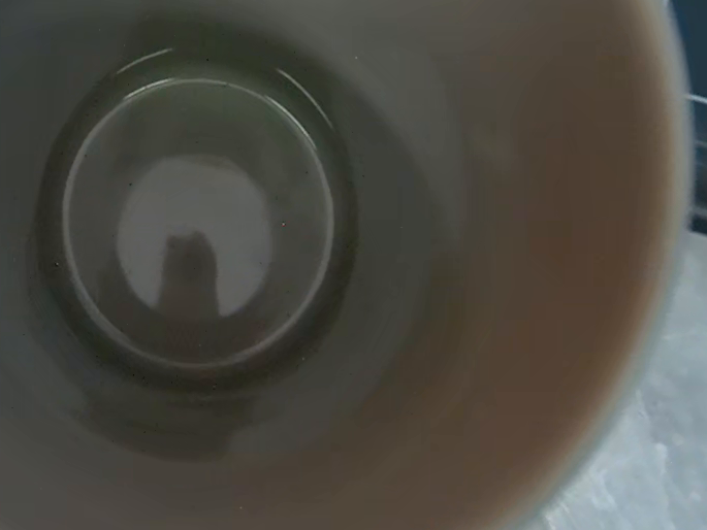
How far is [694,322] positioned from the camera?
0.682 feet

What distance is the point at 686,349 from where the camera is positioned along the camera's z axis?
0.206 meters

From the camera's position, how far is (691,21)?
177mm

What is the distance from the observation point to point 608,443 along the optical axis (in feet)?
0.652
